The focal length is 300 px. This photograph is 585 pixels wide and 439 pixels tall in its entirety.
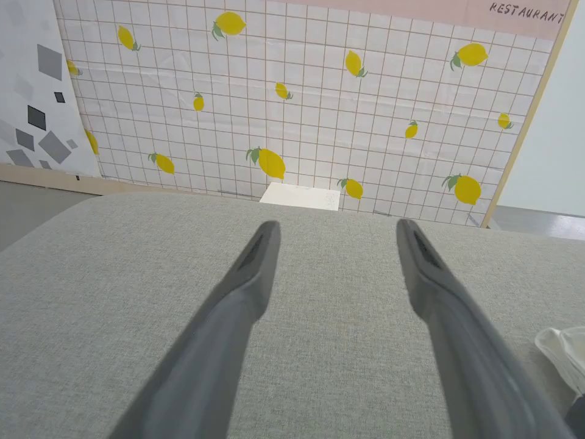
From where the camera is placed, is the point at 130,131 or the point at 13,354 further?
the point at 130,131

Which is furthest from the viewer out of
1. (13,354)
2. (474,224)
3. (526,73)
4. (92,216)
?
(474,224)

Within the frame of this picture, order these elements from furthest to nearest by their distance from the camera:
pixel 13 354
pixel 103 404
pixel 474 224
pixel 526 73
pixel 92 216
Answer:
1. pixel 474 224
2. pixel 526 73
3. pixel 92 216
4. pixel 13 354
5. pixel 103 404

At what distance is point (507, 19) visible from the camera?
0.615 m

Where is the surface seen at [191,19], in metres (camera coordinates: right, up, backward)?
(-0.254, 0.502, -0.753)

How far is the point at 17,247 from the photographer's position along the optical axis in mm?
331

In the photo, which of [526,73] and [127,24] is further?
[127,24]

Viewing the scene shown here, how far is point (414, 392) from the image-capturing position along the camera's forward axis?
0.196 metres

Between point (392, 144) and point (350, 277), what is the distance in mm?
639

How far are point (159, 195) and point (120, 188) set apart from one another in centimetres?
74.7

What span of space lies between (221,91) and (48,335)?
2.444 ft

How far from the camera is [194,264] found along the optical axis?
12.18 inches

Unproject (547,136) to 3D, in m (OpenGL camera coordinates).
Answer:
(0.843, 0.276, -0.879)

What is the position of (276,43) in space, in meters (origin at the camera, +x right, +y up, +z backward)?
(-0.039, 0.445, -0.745)

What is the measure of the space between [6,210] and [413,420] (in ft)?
4.467

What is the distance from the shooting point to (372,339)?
23.2cm

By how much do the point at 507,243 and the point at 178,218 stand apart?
16.47 inches

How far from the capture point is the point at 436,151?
0.808m

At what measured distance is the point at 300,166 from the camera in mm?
919

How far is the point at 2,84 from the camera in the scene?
3.133 ft

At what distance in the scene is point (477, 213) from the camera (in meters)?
0.880

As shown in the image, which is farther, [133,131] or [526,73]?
[133,131]

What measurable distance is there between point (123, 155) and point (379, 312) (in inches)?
40.38
